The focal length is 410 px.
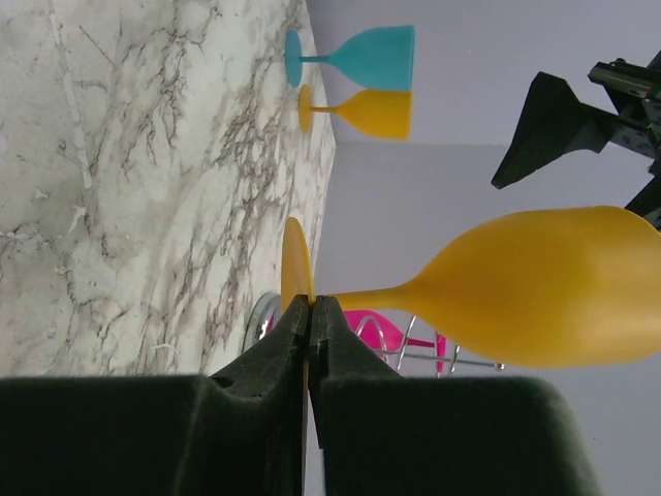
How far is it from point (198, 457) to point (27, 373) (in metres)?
0.238

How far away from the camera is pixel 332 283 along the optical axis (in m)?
0.807

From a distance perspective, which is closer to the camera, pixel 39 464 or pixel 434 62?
pixel 39 464

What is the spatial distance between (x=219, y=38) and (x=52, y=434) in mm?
406

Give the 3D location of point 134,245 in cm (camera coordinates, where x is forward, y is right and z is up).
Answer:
(28.3, -13.8, 0.3)

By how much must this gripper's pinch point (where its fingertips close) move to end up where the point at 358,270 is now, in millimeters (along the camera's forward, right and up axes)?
(661, 59, -22)

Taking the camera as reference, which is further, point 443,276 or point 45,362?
point 45,362

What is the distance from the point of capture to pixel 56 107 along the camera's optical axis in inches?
8.38

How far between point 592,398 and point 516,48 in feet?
1.918

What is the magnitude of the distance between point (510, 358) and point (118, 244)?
0.243 meters

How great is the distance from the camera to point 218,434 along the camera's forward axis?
33 millimetres

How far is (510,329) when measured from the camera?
6.74 inches

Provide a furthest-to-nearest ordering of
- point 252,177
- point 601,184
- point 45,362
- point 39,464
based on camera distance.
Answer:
1. point 601,184
2. point 252,177
3. point 45,362
4. point 39,464

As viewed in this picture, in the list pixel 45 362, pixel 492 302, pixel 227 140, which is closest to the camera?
pixel 492 302

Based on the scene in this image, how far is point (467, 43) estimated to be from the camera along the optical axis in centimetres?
67.4

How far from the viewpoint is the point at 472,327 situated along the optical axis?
0.177m

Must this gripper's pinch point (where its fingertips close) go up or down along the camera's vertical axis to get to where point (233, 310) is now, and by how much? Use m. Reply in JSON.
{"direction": "down", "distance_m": 0.049}

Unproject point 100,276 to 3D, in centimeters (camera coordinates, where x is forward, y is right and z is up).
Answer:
(25.4, -14.6, -1.7)

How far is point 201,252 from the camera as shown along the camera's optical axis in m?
0.374

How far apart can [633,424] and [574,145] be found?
562mm

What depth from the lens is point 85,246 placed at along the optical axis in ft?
0.787

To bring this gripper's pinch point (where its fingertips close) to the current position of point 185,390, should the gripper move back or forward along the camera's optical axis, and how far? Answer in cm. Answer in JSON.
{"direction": "back", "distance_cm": 11.6}

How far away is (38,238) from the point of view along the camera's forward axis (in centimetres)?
20.9

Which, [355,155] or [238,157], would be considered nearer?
[238,157]

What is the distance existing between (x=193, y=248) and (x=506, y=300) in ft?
0.897

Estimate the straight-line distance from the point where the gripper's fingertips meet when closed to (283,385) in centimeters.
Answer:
8.1

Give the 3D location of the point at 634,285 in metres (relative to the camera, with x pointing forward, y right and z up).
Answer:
(0.164, 0.124, -0.015)
